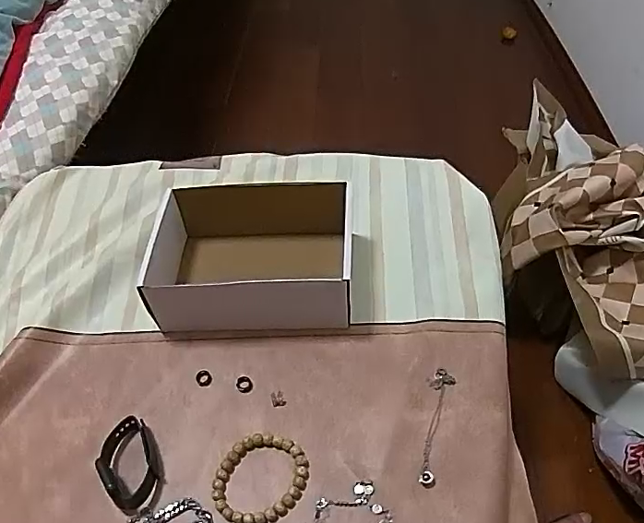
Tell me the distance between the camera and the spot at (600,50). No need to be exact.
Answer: about 53 inches
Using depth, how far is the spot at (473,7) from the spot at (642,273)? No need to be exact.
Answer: about 58 inches
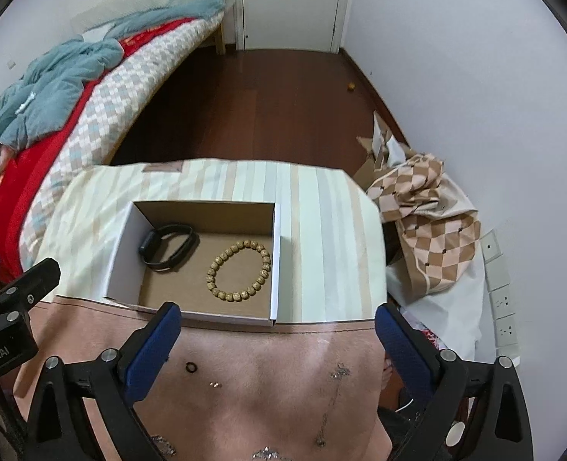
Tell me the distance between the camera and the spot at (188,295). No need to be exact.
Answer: about 10 inches
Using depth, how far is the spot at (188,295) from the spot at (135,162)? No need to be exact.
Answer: about 39 inches
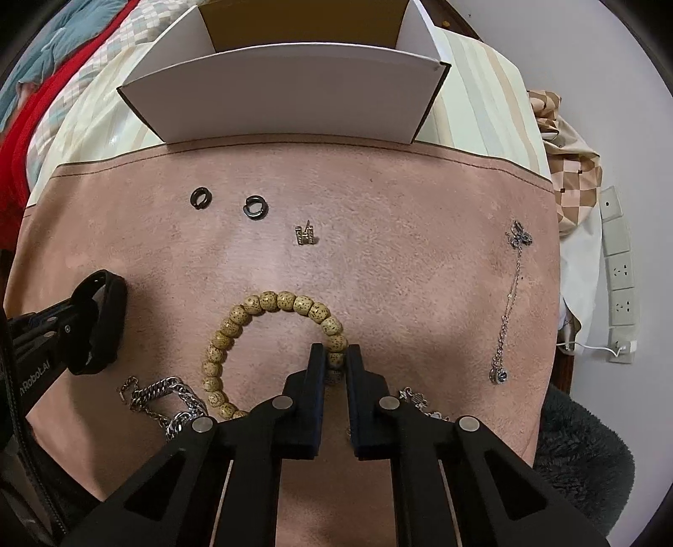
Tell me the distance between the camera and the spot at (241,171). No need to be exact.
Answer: about 6 inches
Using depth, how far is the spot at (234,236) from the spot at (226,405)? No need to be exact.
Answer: about 4 inches
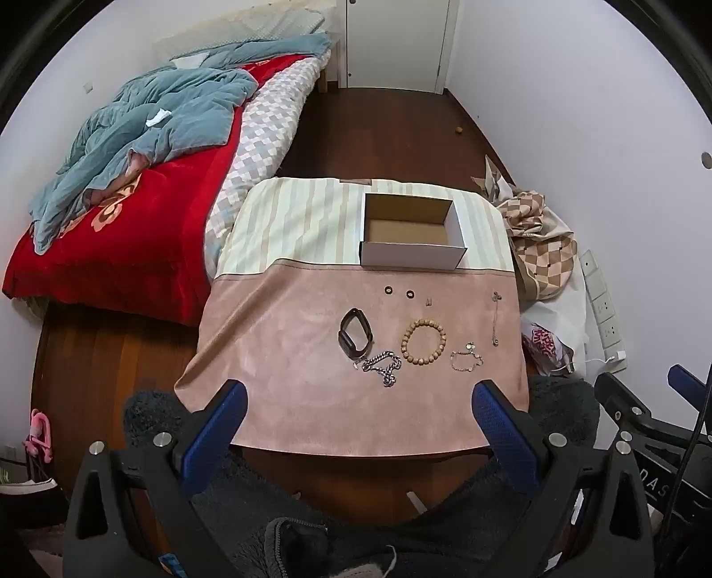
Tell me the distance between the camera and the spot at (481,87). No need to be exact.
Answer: about 50 inches
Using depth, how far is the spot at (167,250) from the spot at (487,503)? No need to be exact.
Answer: about 29 inches
